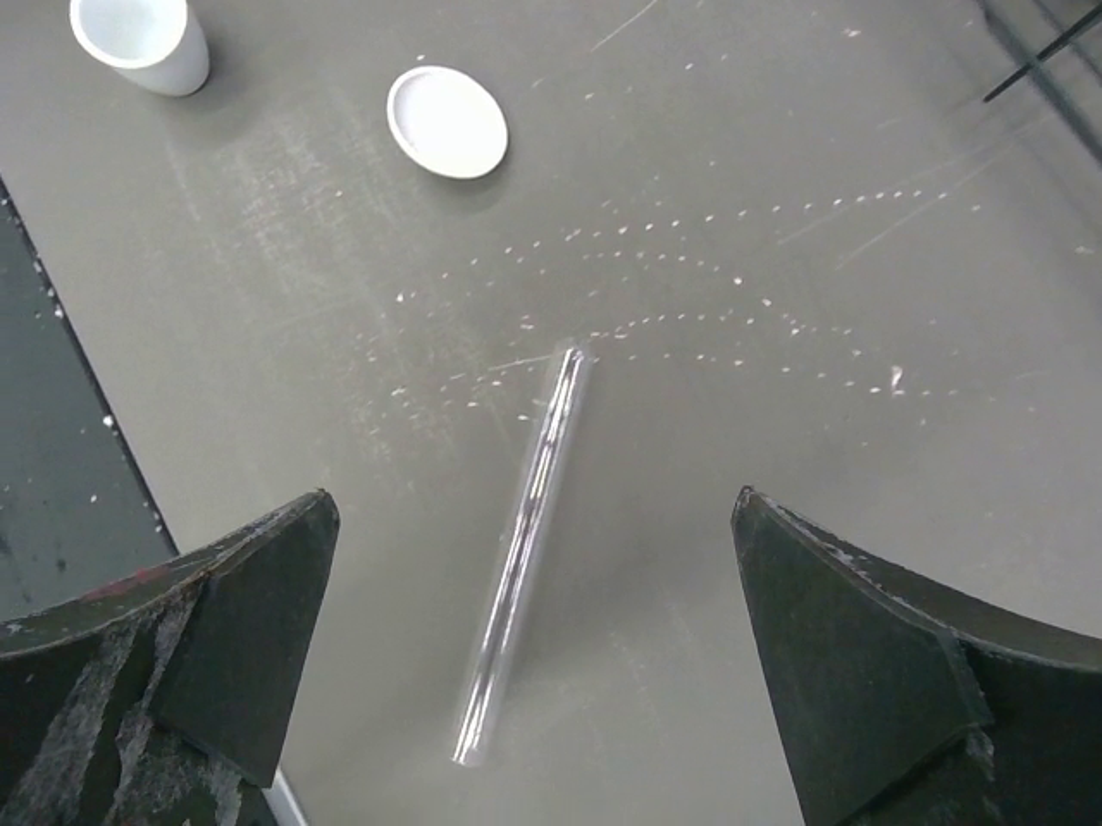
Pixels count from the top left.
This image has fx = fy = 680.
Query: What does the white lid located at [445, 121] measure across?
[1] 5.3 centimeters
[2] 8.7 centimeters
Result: [1]
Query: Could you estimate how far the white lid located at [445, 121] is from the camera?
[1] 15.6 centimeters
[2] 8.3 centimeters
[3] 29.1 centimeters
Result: [3]
